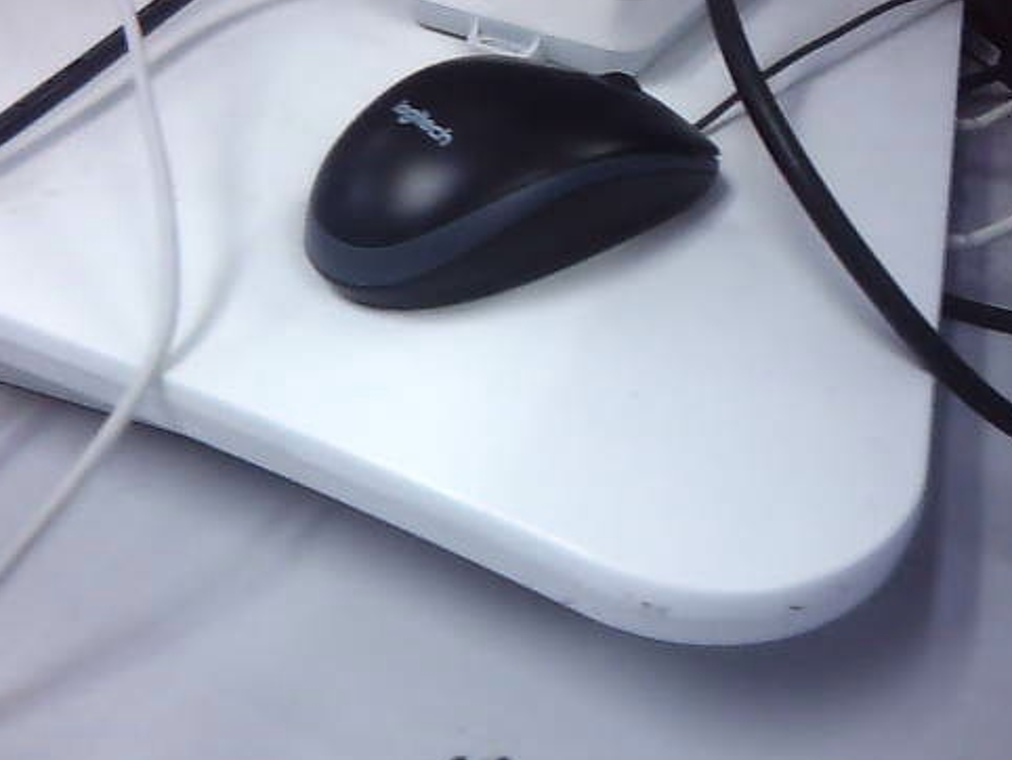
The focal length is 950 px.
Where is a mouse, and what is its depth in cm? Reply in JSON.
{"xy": [504, 173], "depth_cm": 20.7}
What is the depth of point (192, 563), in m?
0.220
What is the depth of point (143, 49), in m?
0.291
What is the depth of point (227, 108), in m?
0.278
